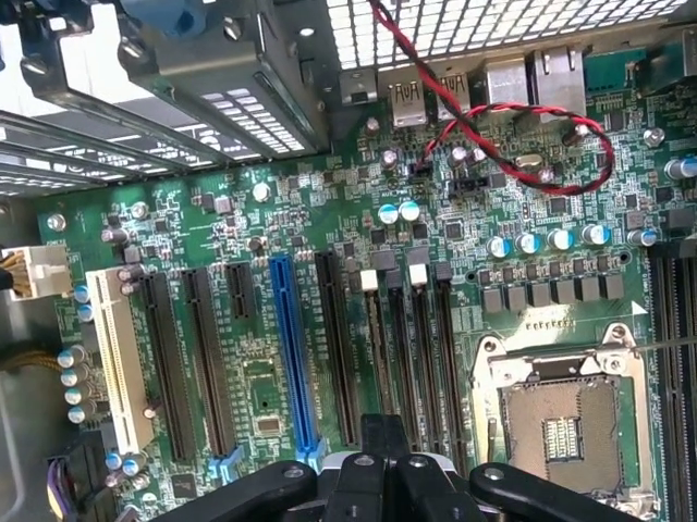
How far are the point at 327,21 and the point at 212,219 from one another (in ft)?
0.363

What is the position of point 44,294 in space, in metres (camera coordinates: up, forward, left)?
(-0.012, 0.188, 0.134)

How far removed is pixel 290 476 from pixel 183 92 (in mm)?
90

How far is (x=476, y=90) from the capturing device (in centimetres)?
17.2

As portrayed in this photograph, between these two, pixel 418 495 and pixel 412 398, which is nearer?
pixel 418 495

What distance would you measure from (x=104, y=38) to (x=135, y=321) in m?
0.149

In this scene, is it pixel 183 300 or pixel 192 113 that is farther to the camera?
pixel 183 300

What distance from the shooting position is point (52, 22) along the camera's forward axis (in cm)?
8.4

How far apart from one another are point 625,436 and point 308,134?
19.3cm

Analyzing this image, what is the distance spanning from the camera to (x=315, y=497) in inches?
3.91

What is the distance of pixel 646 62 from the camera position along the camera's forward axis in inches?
6.78

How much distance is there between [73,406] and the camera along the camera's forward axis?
21.2 centimetres

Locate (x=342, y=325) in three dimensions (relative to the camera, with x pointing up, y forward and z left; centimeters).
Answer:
(-2.7, 19.3, 0.2)

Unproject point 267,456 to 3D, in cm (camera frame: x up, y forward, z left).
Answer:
(-9.3, 20.7, 3.9)

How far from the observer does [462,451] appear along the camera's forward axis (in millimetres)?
197

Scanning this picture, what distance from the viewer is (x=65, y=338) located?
0.682 ft

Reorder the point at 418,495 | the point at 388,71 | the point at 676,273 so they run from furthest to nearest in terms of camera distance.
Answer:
the point at 676,273
the point at 388,71
the point at 418,495

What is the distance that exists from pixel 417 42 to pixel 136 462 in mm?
218

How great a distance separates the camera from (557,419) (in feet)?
0.637

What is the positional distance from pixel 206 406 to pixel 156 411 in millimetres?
24

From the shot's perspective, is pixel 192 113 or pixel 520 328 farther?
pixel 520 328

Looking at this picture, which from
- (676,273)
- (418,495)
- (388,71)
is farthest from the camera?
(676,273)

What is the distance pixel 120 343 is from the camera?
19.3cm
